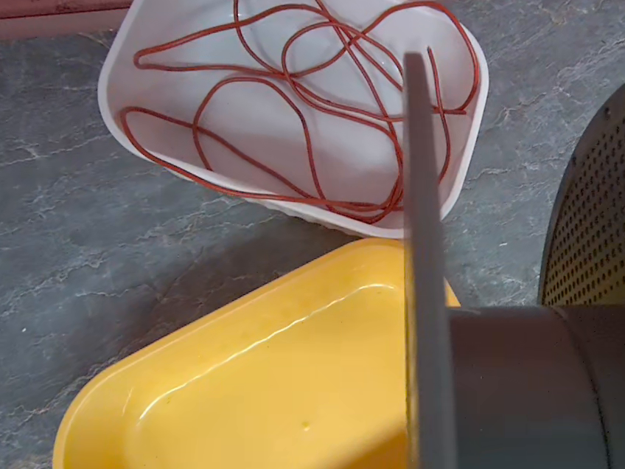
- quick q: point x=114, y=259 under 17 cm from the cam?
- no
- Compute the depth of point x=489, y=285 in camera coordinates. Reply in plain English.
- Close to 36.6 cm.
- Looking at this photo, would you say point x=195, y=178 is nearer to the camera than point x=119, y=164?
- yes
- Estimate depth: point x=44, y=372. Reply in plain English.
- 39.0 cm or so.
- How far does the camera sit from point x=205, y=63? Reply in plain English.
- Point x=205, y=63 sits about 42.0 cm away.
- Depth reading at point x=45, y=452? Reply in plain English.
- 37.5 cm or so.
